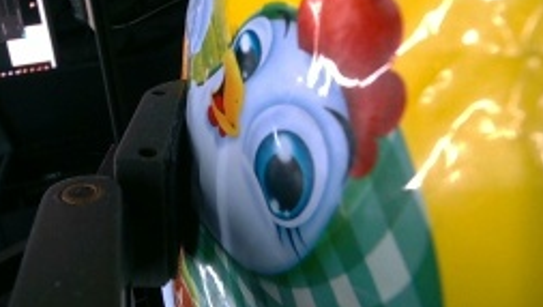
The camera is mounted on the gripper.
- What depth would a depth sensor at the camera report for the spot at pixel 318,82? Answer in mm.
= 63
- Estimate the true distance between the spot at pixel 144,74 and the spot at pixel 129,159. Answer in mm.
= 1787
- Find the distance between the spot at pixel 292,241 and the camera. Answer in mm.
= 70
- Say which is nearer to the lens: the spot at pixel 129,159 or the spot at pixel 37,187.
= spot at pixel 129,159
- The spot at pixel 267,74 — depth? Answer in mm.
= 70
